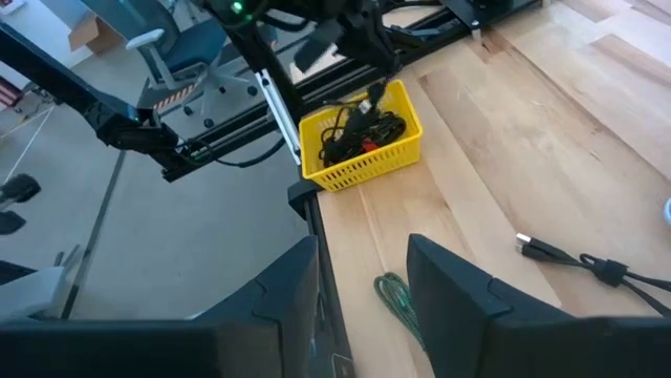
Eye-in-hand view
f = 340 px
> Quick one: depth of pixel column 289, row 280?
Roughly 7.2 centimetres
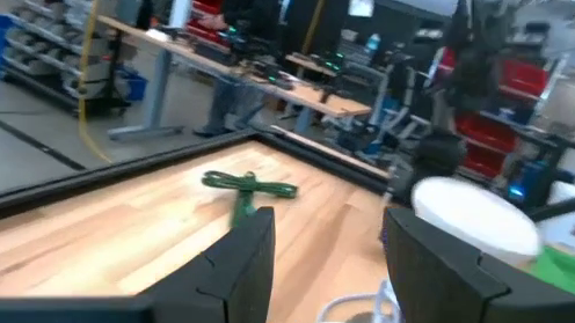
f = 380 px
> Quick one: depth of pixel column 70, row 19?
Roughly 299.7 centimetres
